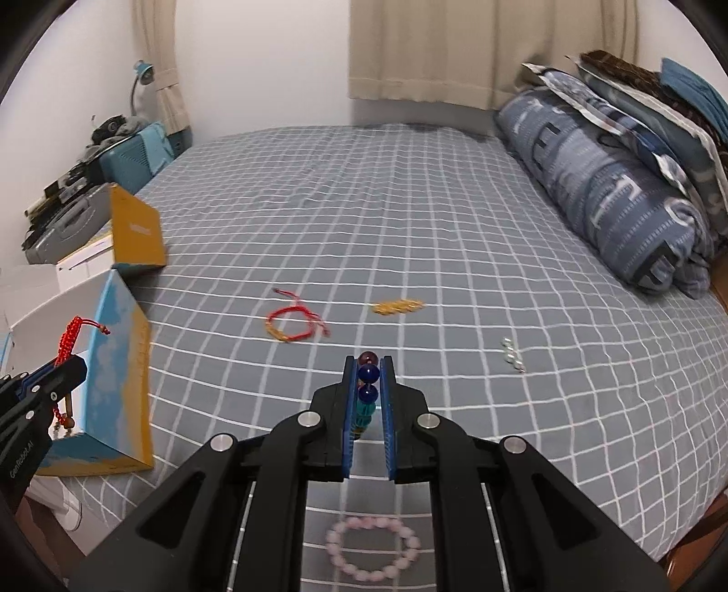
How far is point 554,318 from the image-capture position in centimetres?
34.1

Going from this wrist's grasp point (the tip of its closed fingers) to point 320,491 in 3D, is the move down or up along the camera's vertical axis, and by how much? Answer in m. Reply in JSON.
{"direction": "down", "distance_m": 0.139}

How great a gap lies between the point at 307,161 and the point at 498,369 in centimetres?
82.4

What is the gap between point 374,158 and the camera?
2.684 feet

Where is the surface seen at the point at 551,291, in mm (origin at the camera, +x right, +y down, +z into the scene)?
(291, -8, 386)

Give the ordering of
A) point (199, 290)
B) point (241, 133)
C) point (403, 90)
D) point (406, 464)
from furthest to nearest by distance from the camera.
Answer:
point (241, 133)
point (403, 90)
point (199, 290)
point (406, 464)

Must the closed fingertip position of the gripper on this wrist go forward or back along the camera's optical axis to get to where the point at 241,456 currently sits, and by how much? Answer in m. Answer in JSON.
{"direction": "back", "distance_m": 0.068}

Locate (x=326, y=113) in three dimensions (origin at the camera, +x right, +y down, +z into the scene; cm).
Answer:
(-19.0, -75.9, 97.6)

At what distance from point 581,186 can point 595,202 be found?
64 mm

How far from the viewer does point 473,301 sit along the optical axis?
377 mm

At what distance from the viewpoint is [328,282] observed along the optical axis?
0.412m

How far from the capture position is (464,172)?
756 mm

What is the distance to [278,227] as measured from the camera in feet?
1.775

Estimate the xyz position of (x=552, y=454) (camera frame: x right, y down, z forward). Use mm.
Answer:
(190, 166, 214)

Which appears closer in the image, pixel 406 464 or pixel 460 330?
pixel 406 464

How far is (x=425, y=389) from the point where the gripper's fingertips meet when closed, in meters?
0.175

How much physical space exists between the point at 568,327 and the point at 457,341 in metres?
0.176

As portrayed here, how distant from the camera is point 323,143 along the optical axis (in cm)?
90.3

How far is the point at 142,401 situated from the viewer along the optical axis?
0.785 ft

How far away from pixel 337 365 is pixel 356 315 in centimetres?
7.9

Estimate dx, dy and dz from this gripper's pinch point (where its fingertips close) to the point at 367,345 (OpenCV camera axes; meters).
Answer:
(-0.006, 0.021, 0.195)

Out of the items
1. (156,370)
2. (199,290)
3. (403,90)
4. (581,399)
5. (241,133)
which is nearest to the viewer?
(581,399)

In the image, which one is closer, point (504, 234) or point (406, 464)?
point (406, 464)

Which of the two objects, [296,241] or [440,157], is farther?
[440,157]

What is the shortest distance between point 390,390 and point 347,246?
41.4cm

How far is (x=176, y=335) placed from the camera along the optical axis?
0.326m

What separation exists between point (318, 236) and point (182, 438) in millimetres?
405
